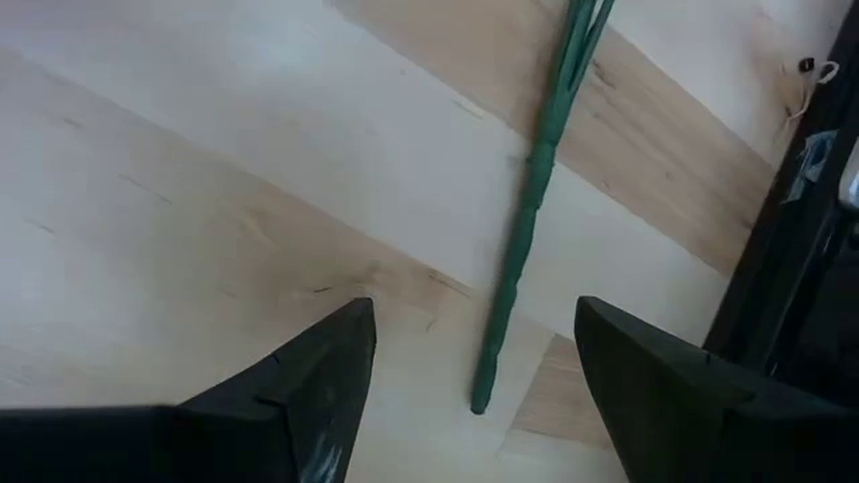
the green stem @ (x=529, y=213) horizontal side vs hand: right
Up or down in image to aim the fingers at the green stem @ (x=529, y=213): up
